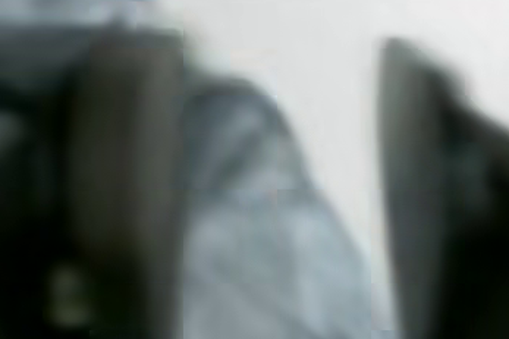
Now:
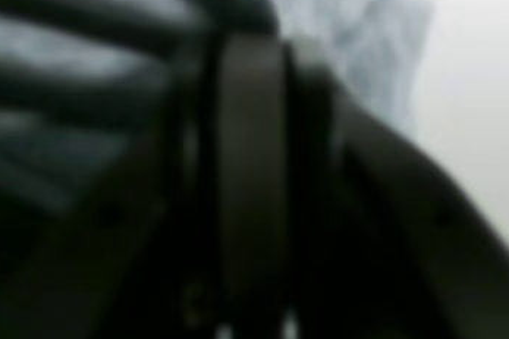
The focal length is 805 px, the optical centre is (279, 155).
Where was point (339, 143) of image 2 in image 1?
on the gripper
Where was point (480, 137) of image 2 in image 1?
out of view
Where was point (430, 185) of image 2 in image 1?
on the gripper
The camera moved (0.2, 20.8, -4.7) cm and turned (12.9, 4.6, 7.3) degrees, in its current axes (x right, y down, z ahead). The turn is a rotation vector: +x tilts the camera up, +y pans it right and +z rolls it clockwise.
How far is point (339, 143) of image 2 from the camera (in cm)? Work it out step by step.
In image 1: it moves with the camera, so can't triangulate
Depth ≈ 9.8 cm
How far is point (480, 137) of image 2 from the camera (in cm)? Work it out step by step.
In image 1: out of view, so can't triangulate
Depth ≈ 22.9 cm
